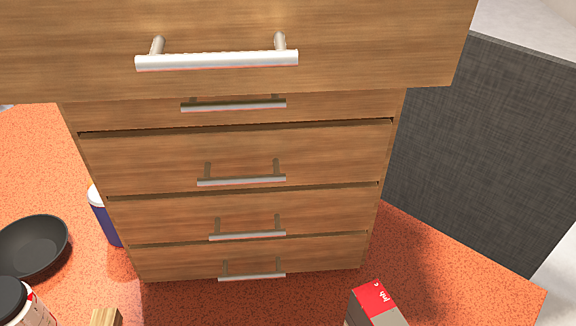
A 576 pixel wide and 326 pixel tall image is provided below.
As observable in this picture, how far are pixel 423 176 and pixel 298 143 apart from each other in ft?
2.153

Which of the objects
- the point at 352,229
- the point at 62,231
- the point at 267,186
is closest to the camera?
the point at 267,186

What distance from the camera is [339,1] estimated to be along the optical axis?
11.06 inches

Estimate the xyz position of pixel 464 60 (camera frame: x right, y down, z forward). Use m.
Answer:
(0.347, -0.201, 0.826)

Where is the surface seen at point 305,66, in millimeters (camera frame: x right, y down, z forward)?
(13, -72, 314)

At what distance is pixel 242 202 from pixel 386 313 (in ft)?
0.745

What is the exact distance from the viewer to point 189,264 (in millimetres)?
659

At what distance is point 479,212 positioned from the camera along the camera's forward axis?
1.012m

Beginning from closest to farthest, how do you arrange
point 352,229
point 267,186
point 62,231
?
point 267,186 → point 352,229 → point 62,231

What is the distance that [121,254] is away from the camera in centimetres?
73.6

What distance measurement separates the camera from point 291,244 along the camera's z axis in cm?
64.3

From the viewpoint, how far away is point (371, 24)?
0.966ft

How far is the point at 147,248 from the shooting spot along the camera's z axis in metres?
0.621

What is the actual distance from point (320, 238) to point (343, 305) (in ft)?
0.406

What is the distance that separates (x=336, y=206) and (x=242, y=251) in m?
0.168

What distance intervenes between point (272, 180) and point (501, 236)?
0.758 m

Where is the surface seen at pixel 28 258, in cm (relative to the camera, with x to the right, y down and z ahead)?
(-44.6, 16.4, 72.4)

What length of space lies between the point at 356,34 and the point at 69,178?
76.3cm

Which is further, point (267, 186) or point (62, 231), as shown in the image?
point (62, 231)

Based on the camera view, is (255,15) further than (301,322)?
No

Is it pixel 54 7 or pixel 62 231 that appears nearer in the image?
pixel 54 7

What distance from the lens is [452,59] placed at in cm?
32.0

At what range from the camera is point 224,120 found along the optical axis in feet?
1.526
